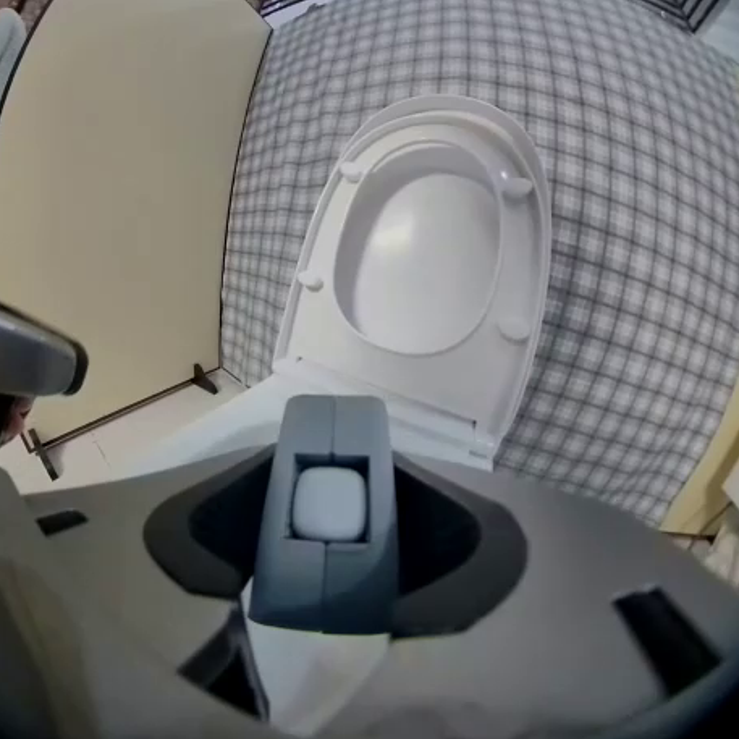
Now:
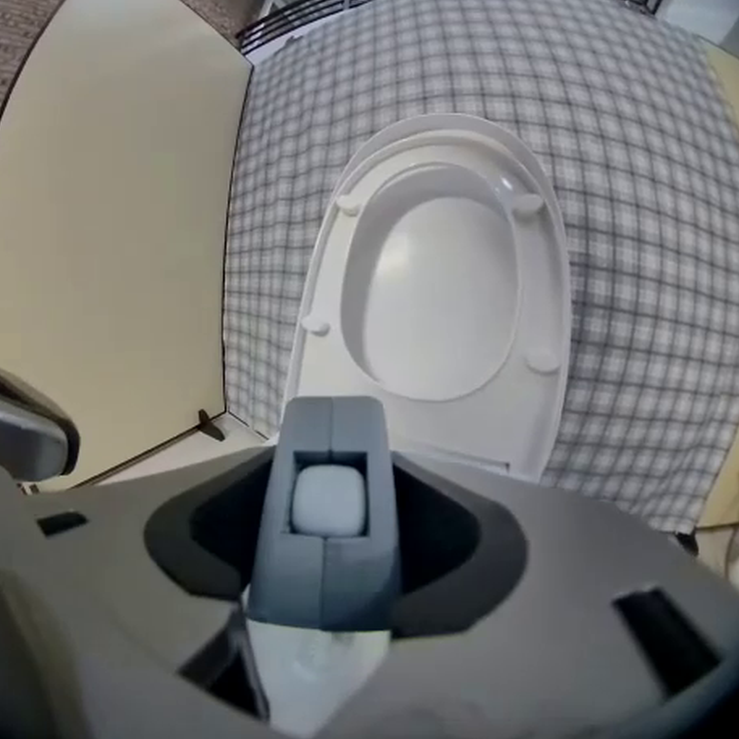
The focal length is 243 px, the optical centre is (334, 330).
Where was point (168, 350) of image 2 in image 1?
[168, 303]
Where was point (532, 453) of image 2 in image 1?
[497, 417]
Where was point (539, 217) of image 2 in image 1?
[527, 201]
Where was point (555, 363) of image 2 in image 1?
[524, 332]
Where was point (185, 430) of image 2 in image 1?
[179, 383]
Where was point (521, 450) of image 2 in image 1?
[488, 412]
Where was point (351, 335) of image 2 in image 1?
[343, 293]
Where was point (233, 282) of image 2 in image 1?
[235, 241]
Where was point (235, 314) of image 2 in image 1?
[235, 273]
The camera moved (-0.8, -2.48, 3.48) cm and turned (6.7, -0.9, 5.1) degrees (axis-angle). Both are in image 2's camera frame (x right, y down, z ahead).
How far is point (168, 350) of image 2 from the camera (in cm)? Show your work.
Match in image 1: (168, 303)
Lens distortion: too large to triangulate
Estimated depth ≈ 82.8 cm
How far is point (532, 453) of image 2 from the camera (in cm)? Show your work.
Match in image 1: (497, 417)
Lens distortion: too large to triangulate
Estimated depth ≈ 22.9 cm
